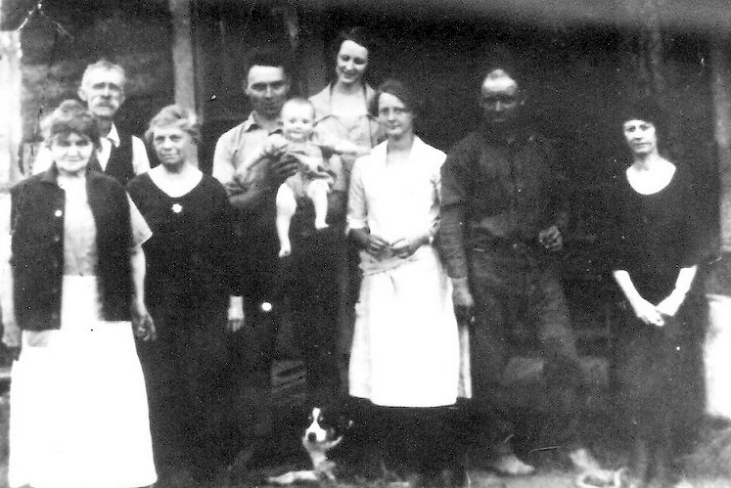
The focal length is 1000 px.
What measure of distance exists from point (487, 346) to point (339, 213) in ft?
2.99

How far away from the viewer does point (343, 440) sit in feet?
15.1

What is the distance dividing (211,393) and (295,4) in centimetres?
183

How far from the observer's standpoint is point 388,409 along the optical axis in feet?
15.0

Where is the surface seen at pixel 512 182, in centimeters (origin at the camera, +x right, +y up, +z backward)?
(67, 28, -454)

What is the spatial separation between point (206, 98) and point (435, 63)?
107cm

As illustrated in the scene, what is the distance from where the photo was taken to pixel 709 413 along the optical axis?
474 centimetres

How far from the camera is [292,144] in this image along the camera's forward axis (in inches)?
178

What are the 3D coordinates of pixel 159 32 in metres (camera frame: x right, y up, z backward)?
(-0.94, 0.97, -4.57)

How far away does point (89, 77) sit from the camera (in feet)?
14.8

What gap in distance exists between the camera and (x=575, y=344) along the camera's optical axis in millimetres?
4668

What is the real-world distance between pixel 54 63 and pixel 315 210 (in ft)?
4.46

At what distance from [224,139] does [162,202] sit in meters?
0.42

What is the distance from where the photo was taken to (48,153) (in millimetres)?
4395

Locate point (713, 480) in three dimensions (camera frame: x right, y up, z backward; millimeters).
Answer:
(1618, -1100, -4660)

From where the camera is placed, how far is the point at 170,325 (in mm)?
4457

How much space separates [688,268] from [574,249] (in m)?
0.53

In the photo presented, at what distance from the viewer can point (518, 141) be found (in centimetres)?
456
